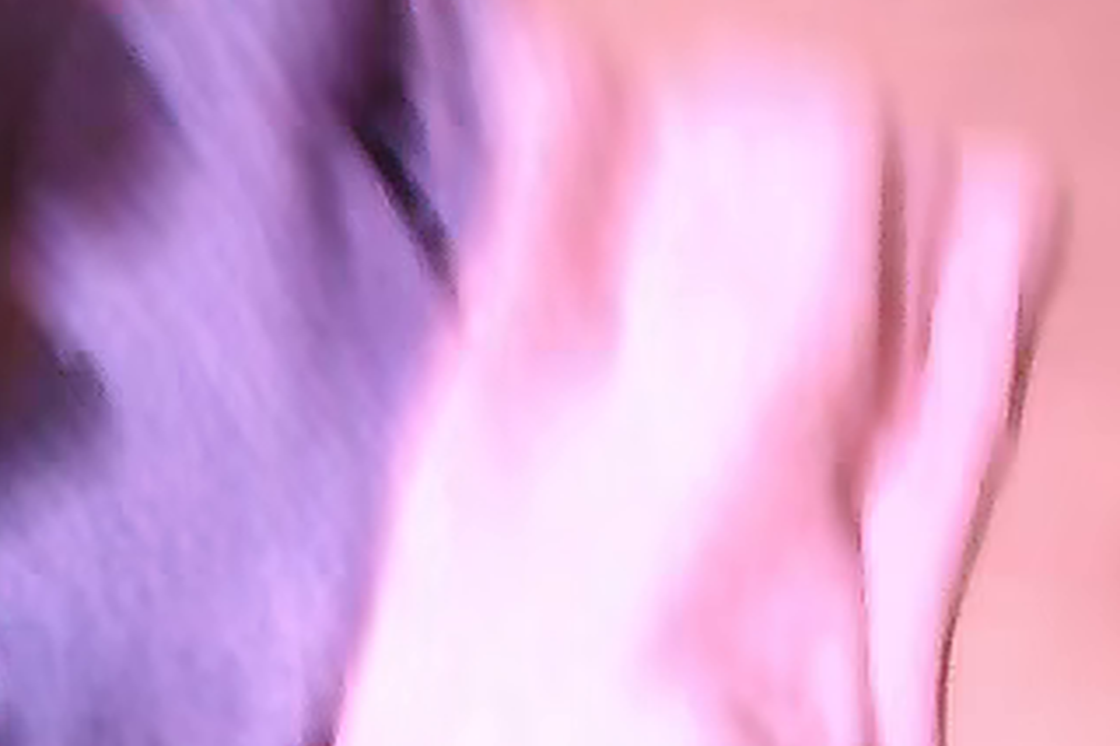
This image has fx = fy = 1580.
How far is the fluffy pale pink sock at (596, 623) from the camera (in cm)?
27.0
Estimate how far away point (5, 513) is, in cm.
27.1
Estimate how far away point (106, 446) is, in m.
0.276
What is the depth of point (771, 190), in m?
0.256
